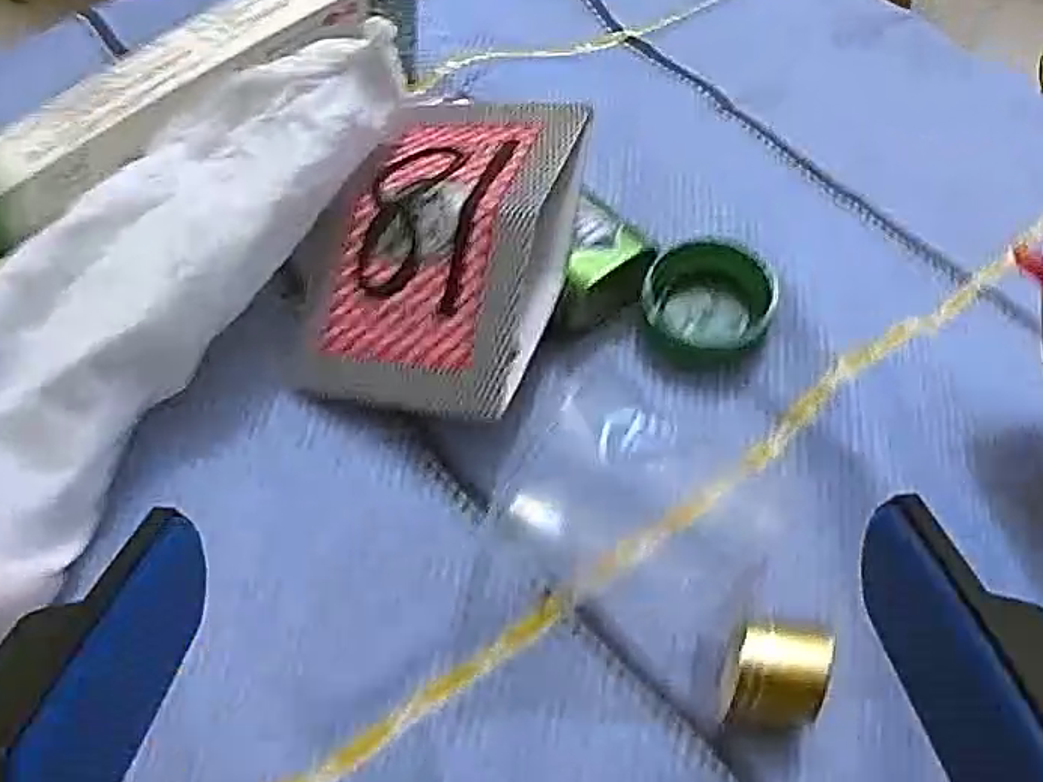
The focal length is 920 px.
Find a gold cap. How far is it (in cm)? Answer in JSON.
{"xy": [778, 671], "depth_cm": 15.3}
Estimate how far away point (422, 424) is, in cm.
20.9
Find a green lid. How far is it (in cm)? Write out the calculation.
Location: (709, 297)
Opposite edges: (640, 303), (775, 303)
Size in pixels = 775 - 640 = 135 px
True size: about 3.5 cm
Depth = focal length * true size / size in pixels = 920 * 3.5 / 135 = 23.9 cm
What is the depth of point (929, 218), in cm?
27.6
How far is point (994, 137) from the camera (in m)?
0.311
